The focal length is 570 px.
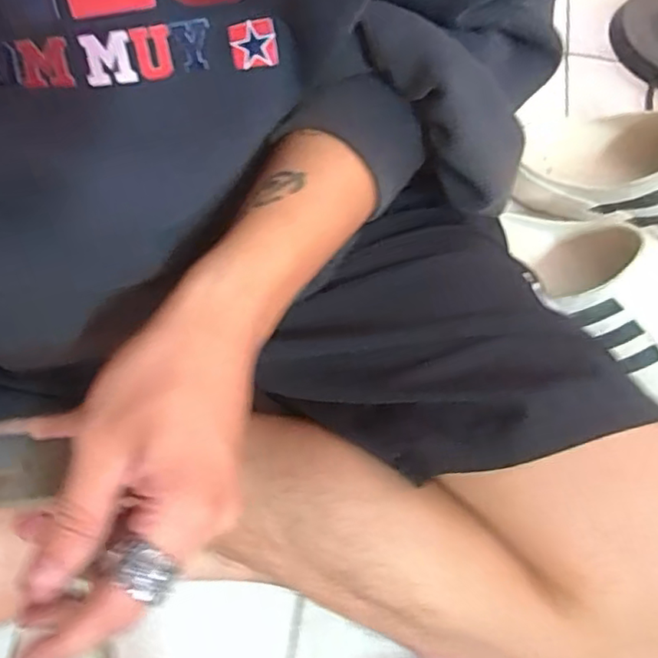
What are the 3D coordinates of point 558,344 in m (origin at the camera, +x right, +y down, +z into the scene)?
(0.124, 0.010, 0.318)

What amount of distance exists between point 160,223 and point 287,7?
0.107m

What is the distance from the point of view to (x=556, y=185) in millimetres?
559

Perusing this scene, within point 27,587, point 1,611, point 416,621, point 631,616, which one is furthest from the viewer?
point 1,611

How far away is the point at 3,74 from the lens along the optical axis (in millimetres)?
244

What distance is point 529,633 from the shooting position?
26.7 cm

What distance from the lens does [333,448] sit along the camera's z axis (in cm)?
31.4

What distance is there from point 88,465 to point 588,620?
228 millimetres

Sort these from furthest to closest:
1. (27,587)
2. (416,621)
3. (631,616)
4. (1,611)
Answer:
(1,611)
(416,621)
(631,616)
(27,587)

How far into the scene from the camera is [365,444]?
0.317 meters

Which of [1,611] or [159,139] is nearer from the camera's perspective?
[159,139]

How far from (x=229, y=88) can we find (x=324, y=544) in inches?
9.17

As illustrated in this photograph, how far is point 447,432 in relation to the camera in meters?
0.303

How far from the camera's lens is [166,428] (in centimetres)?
21.2

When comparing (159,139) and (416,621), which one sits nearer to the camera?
(159,139)

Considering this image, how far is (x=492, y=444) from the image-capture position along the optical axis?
0.943ft

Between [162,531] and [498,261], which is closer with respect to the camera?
[162,531]

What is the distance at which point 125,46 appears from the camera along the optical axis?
0.850ft

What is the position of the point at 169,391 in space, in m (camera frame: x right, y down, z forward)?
(-0.063, 0.025, 0.216)

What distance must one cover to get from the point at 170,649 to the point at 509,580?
26.6 centimetres

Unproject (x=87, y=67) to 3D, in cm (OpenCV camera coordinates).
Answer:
(-10.9, -11.6, 25.5)

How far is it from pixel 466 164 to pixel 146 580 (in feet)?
0.769

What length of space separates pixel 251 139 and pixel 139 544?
0.187 meters
